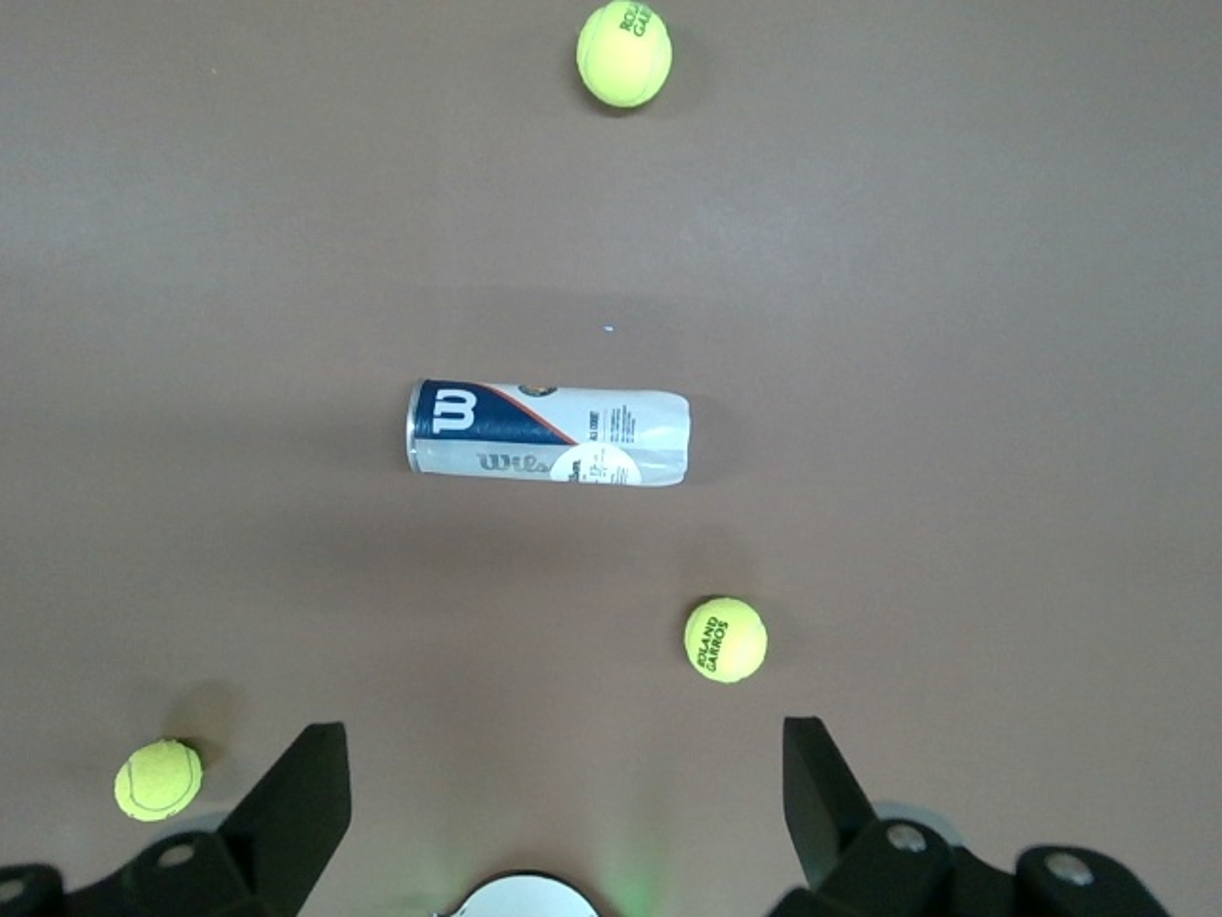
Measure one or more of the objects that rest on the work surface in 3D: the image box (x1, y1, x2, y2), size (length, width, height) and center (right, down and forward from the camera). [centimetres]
- yellow tennis ball: [685, 598, 768, 684]; [6.2, 6.1, 6.0]; [9.6, 14.5, 62.0] cm

